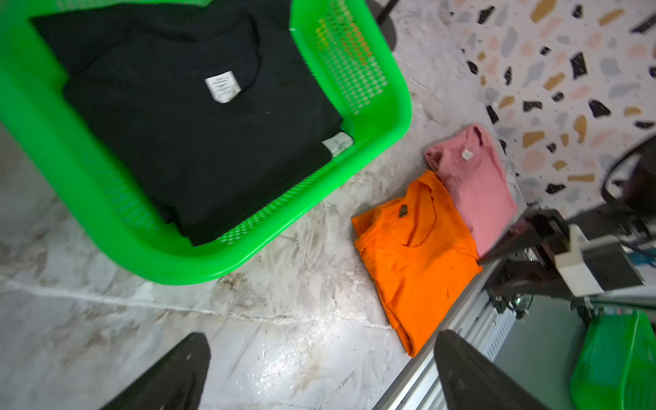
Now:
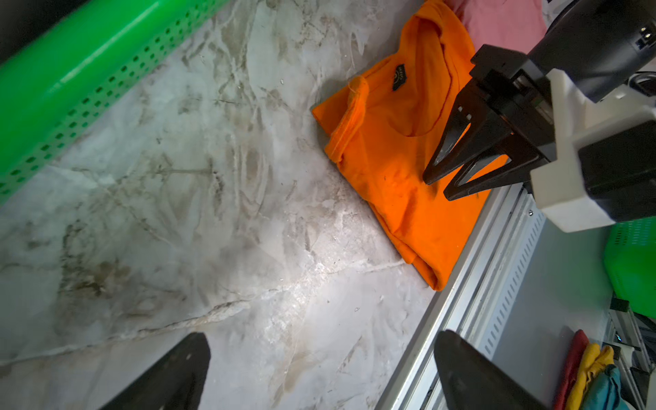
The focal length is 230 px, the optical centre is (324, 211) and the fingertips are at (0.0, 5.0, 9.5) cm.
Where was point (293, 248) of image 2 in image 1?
[325, 295]
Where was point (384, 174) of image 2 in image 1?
[386, 264]
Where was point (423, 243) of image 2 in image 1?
[405, 317]
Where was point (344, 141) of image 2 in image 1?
[367, 241]
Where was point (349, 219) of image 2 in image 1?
[360, 287]
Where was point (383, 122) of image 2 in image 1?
[391, 235]
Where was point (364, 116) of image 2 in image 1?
[380, 229]
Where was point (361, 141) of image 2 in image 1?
[376, 242]
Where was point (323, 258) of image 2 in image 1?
[340, 307]
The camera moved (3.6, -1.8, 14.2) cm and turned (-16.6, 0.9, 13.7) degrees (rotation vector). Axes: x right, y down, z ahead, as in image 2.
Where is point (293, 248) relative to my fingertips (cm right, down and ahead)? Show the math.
Match in image 1: (325, 295)
Lens distortion: small
Without the rotation = (325, 295) rotated by (16.6, -0.9, -13.7) degrees = (332, 223)
Shift in x = 332 - 293 = 39 px
Pixels from centre = 332 - 324 = 8 px
Depth = (focal length × move right - pixels from centre × move ahead) / shift = (230 × 3.6 - 8 × 14.2) / 39 = (828 - 113.6) / 39 = 714.4 / 39 = 18.3 cm
Right of the camera ≈ -2.4 cm
Down from the camera ≈ 2.8 cm
Offset = (right, down, depth) - fingertips = (-2.4, 2.8, 18.3) - (0.0, 5.0, 9.5) = (-2.4, -2.2, 8.8) cm
Is that point where the fingertips would close? no
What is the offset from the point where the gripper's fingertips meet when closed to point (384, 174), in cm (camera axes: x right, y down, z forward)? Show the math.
Match in image 1: (386, 264)
Lens distortion: small
Without the rotation = (386, 264) rotated by (16.6, -0.9, -13.7) degrees = (384, 182)
Shift in y = 182 - 174 = 8 px, too small to triangulate
Estimated depth ≈ 21.3 cm
Right of the camera ≈ 5.6 cm
Down from the camera ≈ -3.2 cm
Offset = (right, down, depth) - fingertips = (5.6, -3.2, 21.3) - (0.0, 5.0, 9.5) = (5.6, -8.2, 11.8) cm
Is that point where the fingertips would close? no
